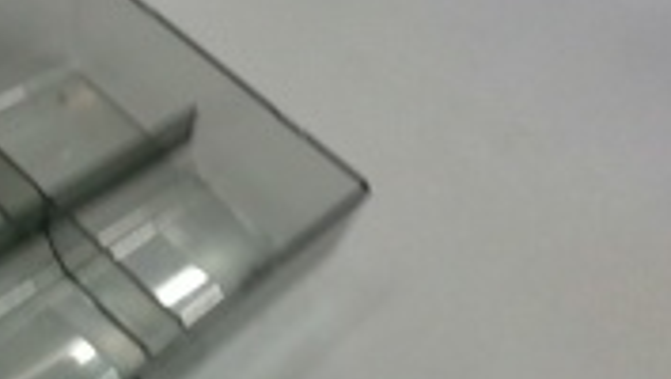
* **box pixel:** (210, 214)
* **est. distance the surface at (551, 282) to the surface at (51, 111):** 18 cm.
